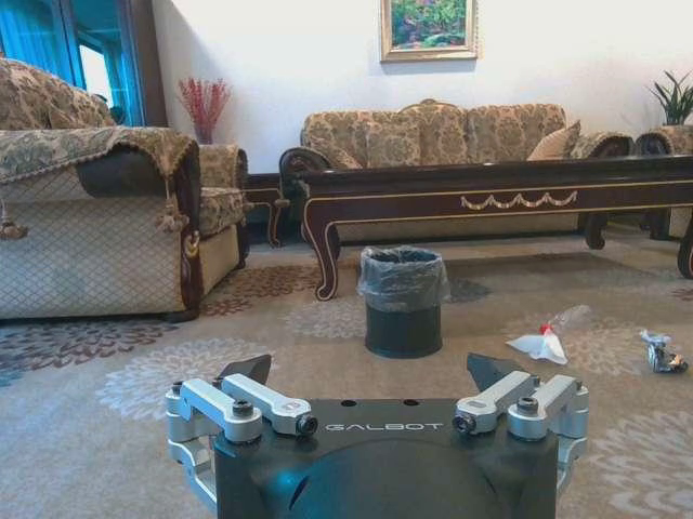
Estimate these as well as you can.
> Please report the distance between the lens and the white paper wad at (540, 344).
114.4 cm
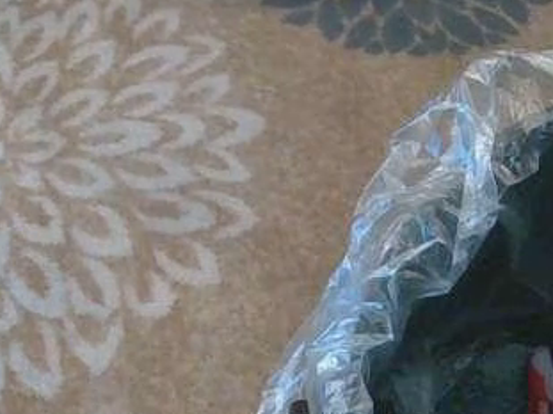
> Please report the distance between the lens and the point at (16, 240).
54.2 cm
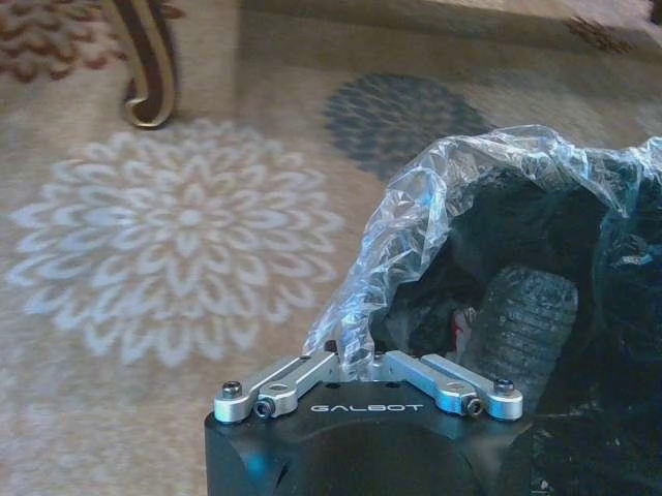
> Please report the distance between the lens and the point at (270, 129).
74.2 cm
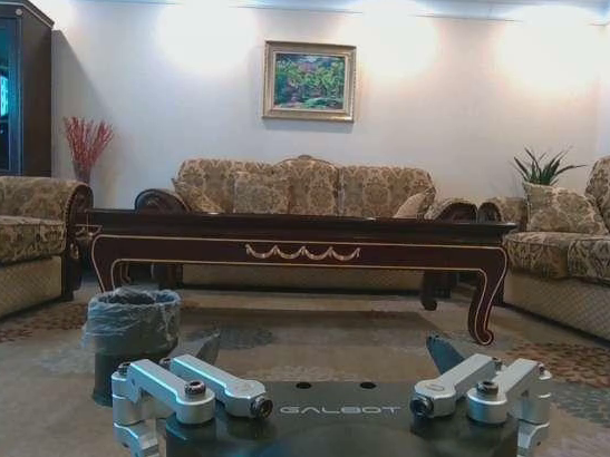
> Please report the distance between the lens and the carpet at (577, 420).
110.1 cm
